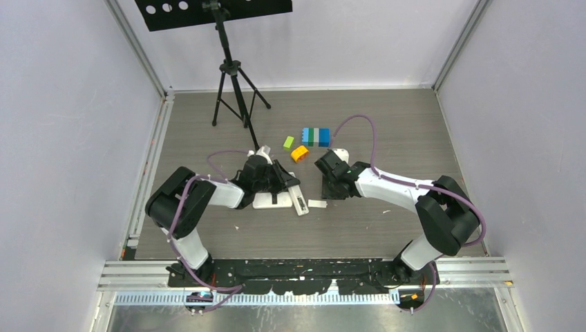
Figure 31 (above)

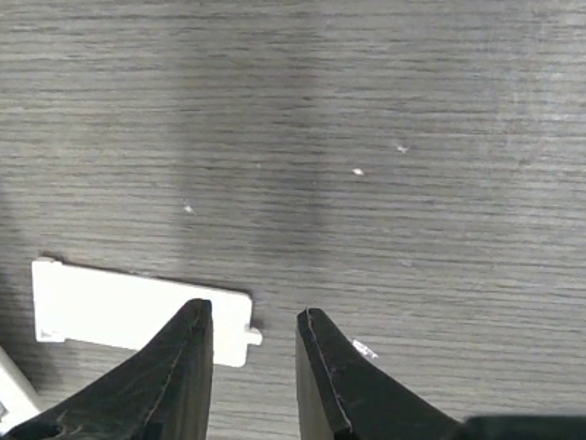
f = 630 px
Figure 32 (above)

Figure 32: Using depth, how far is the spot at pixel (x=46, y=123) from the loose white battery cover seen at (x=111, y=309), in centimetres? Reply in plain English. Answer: Straight-line distance, the spot at pixel (x=46, y=123) to the loose white battery cover seen at (x=111, y=309): 5.5 centimetres.
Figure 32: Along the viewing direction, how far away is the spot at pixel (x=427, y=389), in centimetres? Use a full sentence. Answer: The z-distance from the camera to the spot at pixel (x=427, y=389) is 18.0 centimetres.
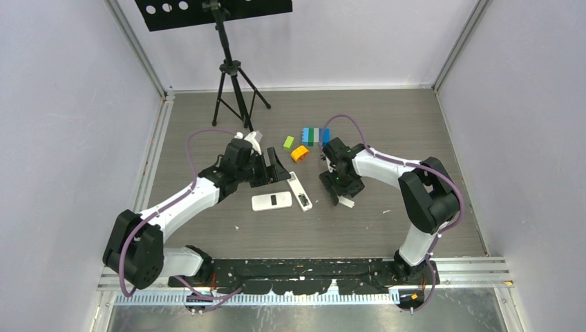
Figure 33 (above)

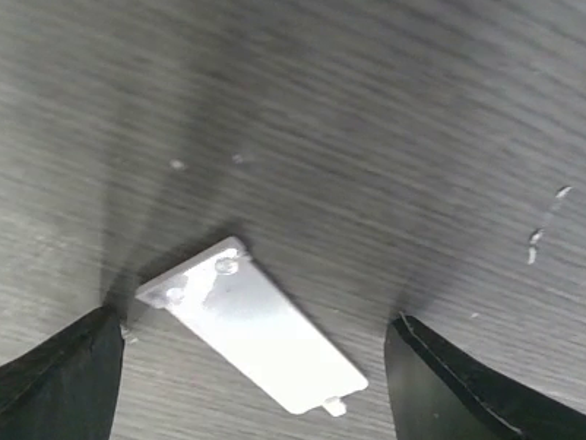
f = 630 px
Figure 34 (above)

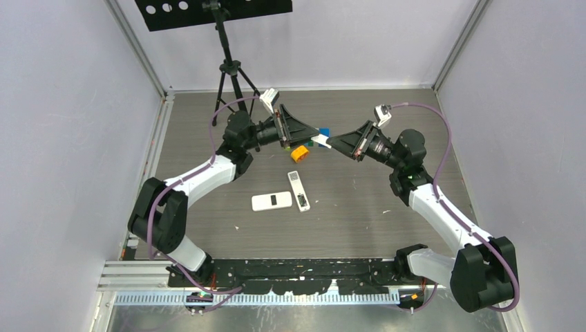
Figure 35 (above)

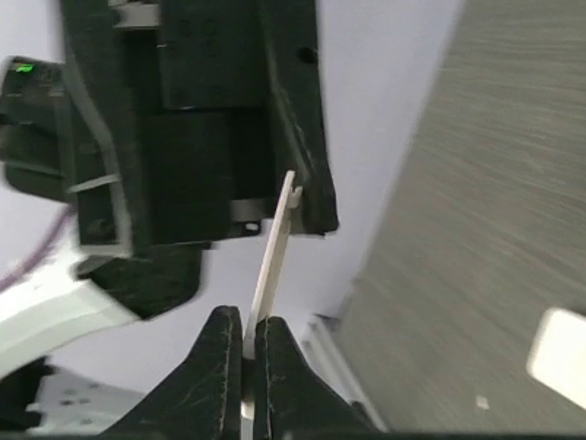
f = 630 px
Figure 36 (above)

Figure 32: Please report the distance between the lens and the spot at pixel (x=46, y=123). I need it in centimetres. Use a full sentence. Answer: Looking through the camera, the spot at pixel (x=46, y=123) is about 16.0 centimetres away.
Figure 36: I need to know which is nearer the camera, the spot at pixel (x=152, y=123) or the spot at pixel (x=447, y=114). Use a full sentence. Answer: Of the spot at pixel (x=152, y=123) and the spot at pixel (x=447, y=114), the one in front from the camera's view is the spot at pixel (x=152, y=123).
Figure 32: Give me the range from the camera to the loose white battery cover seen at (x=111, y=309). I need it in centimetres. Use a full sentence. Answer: The loose white battery cover seen at (x=111, y=309) is at a depth of 17.9 centimetres.
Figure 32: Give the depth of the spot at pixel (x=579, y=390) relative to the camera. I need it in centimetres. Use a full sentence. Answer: The estimated depth of the spot at pixel (x=579, y=390) from the camera is 17.6 centimetres.
